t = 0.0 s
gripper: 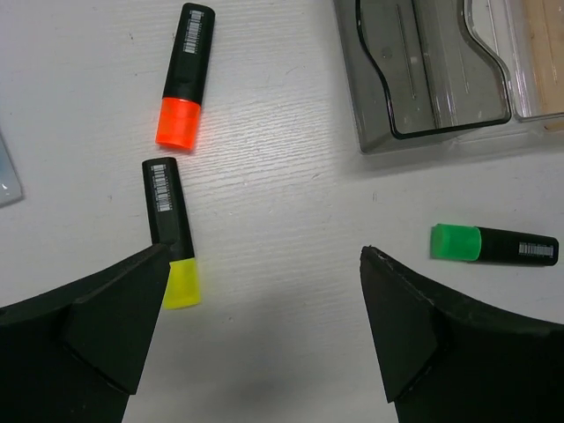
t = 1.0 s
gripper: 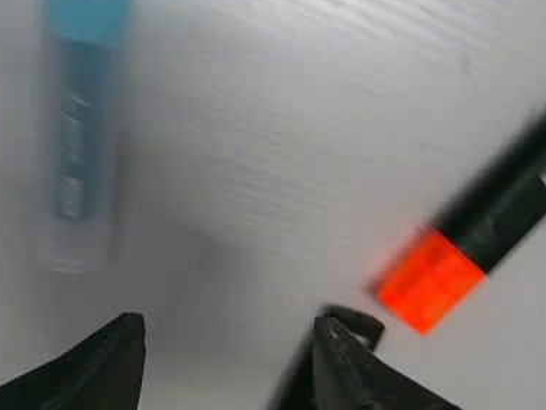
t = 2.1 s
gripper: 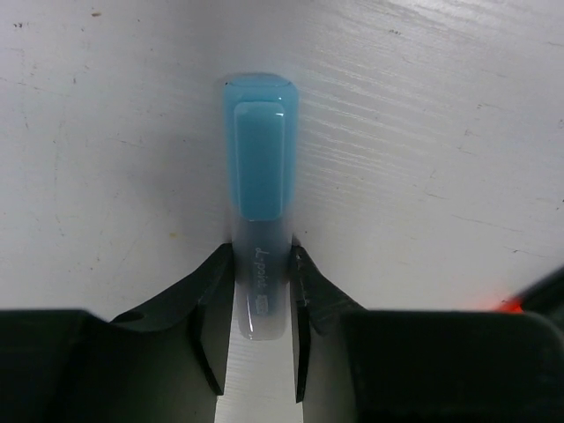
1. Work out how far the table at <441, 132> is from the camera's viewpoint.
11.8 cm.
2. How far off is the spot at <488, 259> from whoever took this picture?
14.9 cm.
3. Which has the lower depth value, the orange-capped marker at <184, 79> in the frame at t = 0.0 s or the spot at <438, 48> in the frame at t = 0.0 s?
The orange-capped marker at <184, 79> in the frame at t = 0.0 s.
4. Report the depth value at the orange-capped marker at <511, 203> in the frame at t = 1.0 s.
19.7 cm.
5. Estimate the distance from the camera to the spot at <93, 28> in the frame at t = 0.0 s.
24.8 cm.
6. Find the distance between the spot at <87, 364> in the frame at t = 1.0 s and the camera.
10.1 cm.
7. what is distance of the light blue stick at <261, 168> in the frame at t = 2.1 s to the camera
11.4 cm.
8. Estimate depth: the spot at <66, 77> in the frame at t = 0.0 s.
24.5 cm.
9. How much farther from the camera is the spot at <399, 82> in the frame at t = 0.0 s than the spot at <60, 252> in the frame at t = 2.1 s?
11.8 cm.
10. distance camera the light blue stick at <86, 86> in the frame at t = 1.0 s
17.2 cm.
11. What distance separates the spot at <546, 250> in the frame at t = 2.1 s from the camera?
14.5 cm.
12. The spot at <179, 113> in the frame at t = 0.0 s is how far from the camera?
23.8 cm.
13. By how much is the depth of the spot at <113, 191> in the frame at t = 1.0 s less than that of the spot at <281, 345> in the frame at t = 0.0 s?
7.0 cm.
